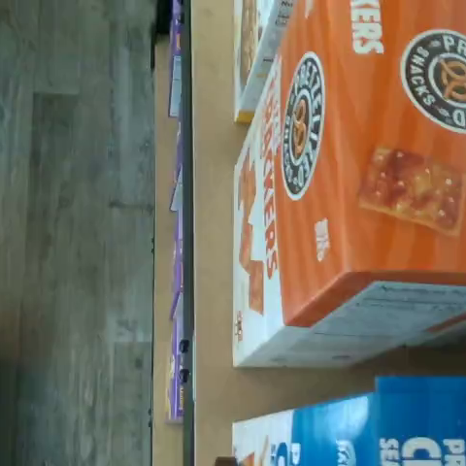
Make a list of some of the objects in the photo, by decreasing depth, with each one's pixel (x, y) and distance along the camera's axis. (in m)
1. purple box: [176, 205]; 1.044 m
2. purple box: [176, 26]; 0.970 m
3. purple box: [178, 282]; 0.841 m
4. purple box: [175, 388]; 0.790 m
5. white yellow snack box: [260, 25]; 0.336 m
6. blue cracker box: [340, 432]; 0.177 m

